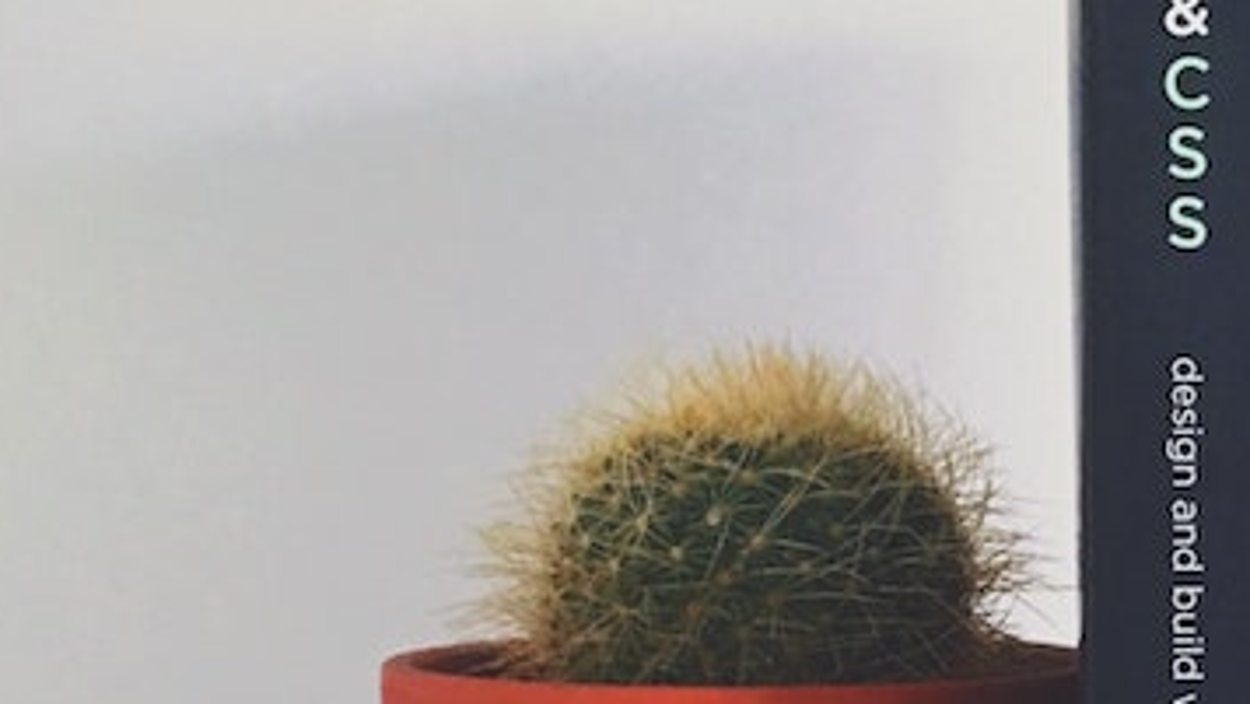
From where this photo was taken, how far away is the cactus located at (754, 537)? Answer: 54.0 cm.
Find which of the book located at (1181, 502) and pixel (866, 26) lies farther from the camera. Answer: Pixel (866, 26).
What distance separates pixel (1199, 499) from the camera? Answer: 48.0 cm.
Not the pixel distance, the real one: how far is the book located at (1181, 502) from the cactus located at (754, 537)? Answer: 8.1 cm.
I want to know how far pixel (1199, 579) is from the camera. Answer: 48.1 cm.
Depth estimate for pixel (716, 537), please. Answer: 54.2 cm.
